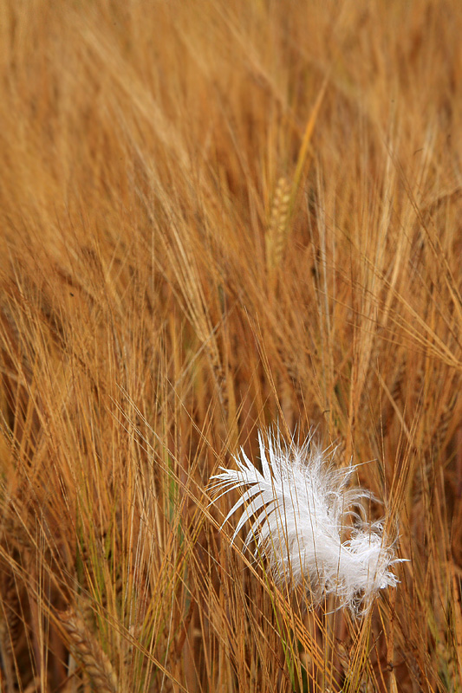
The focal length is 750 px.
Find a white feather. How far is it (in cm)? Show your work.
Location: (309, 521)
Endpoints: (242, 450), (375, 592)
Size in pixels = sqrt((375 - 242)^2 + (592 - 450)^2) = 195 px
Actual size: about 10.0 cm
Distance from the camera = focal length * actual size / size in pixels = 750 * 10.0 / 195 = 38.5 cm
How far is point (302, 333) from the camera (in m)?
0.501
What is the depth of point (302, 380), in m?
0.491
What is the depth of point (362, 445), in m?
0.470
